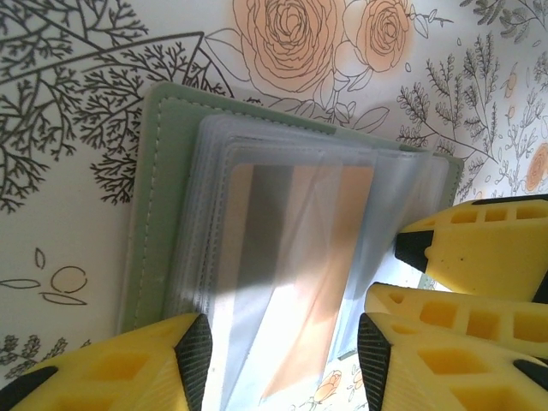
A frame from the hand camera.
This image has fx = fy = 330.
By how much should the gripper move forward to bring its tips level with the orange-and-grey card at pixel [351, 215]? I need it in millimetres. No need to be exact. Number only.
39
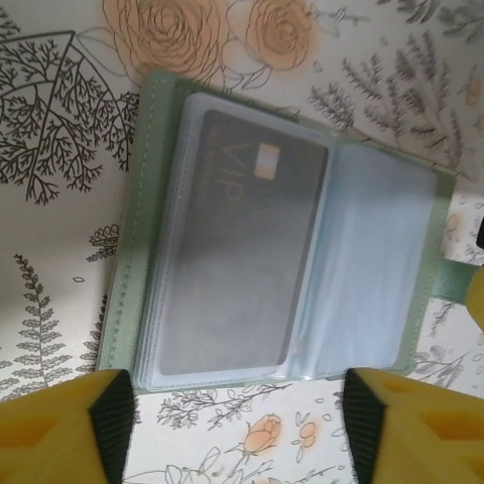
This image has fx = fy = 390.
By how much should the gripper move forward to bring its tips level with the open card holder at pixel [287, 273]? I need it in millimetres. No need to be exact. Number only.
58
